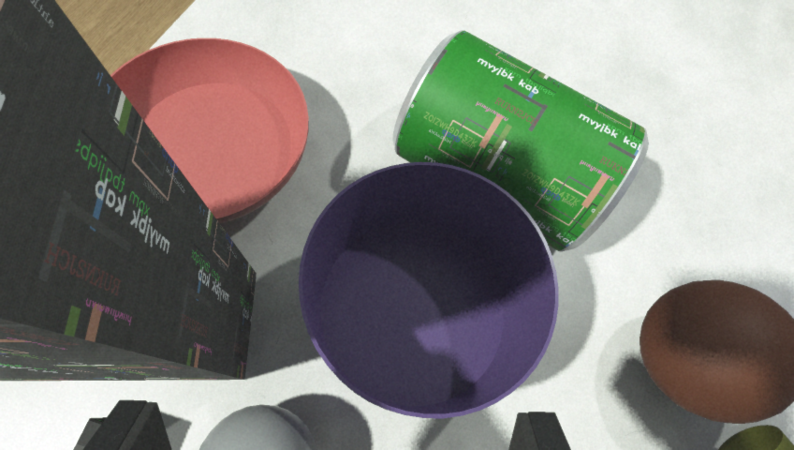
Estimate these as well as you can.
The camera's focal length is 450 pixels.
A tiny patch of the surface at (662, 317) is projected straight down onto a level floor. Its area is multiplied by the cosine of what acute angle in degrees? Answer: 78°
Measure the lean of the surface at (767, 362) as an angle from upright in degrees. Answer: 69°
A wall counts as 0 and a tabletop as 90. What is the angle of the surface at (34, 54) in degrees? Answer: 0°
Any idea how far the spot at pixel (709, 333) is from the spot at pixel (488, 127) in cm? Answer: 12.9 cm
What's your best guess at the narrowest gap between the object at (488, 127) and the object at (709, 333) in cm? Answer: 4.6 cm
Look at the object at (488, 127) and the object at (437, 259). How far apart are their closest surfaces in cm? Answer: 0.8 cm
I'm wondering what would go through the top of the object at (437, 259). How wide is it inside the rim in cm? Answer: 10.2 cm
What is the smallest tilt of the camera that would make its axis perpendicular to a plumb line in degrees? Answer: 68°
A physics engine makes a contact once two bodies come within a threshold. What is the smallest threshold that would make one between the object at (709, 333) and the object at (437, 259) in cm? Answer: 5.9 cm
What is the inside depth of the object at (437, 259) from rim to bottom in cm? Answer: 6.0 cm
